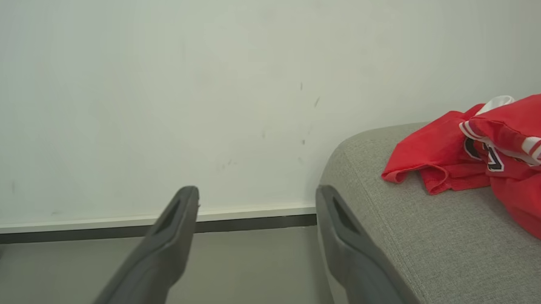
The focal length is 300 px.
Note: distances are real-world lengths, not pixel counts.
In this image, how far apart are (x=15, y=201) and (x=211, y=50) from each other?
67.7cm

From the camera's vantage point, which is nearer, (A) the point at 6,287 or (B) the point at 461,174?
(B) the point at 461,174

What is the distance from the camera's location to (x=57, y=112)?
2.143ft

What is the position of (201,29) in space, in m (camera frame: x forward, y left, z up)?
(0.588, 0.134, 0.234)

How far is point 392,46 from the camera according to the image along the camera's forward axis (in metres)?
0.60

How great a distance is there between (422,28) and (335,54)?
0.555ft

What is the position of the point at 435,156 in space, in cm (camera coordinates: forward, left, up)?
(35.4, -19.8, -0.5)

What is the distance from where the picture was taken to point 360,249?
74 millimetres

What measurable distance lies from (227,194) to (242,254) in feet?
0.52

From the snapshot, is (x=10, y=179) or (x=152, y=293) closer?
(x=152, y=293)

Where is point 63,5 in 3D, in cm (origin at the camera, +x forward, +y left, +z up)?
(56.6, 39.2, 27.8)

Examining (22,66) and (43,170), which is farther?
(43,170)

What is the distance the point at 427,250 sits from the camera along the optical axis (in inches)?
11.00

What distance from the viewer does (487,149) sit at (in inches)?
12.96

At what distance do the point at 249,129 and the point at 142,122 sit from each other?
24.2 centimetres

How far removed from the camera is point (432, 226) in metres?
0.30

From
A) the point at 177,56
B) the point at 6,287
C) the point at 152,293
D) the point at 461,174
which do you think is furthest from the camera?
the point at 6,287

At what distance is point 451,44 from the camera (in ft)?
1.97

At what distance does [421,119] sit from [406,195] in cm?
37.9

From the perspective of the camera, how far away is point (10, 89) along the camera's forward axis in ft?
2.07

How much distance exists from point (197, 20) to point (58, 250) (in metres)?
0.73

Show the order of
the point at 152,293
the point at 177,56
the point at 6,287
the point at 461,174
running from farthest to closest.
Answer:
the point at 6,287, the point at 177,56, the point at 461,174, the point at 152,293

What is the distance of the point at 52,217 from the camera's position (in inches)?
30.48
